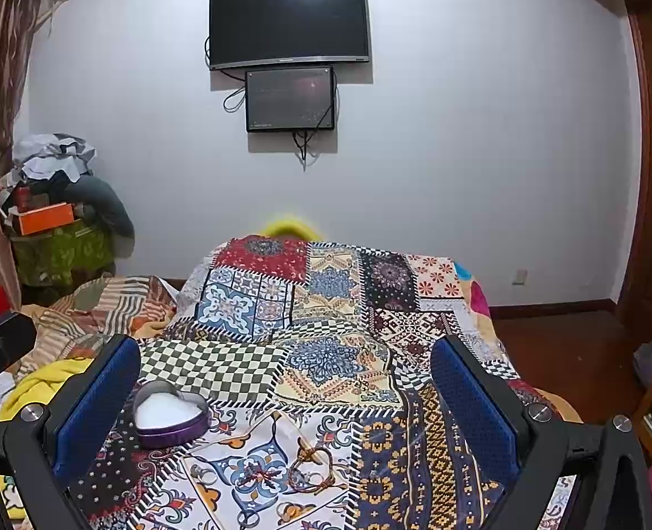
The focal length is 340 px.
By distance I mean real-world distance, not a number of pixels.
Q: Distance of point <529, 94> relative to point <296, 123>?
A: I'd say 120.4 cm.
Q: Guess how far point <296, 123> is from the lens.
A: It's 141.8 cm away.
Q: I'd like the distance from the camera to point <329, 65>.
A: Roughly 133.7 cm.
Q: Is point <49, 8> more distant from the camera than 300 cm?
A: no
